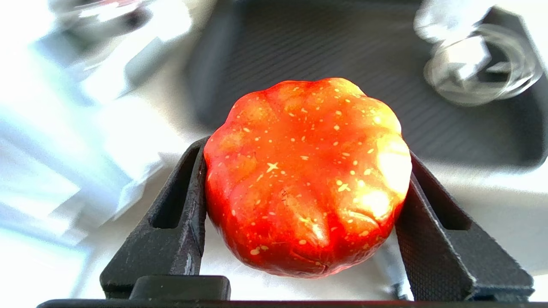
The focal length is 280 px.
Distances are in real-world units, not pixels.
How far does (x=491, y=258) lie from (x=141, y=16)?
0.46m

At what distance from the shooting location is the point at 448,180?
30.0cm

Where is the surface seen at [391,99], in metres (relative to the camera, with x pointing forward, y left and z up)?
(0.354, -0.149, 0.071)

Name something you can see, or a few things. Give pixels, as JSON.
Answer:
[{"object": "orange-red ribbed fruit", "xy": [305, 175]}, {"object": "clear container", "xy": [475, 64]}, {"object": "dark tray", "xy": [325, 51]}]

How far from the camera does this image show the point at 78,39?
371mm

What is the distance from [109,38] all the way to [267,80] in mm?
221

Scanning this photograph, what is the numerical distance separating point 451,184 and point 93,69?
446 millimetres

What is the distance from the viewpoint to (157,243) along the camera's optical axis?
0.239ft

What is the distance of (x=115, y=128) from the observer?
347 millimetres

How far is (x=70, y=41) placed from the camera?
37.0 cm

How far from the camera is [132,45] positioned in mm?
367

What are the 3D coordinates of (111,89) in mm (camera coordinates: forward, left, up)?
(346, 206, 83)

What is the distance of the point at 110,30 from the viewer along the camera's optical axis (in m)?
0.38

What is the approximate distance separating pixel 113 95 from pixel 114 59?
0.158 ft

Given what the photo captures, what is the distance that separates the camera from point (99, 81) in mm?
342
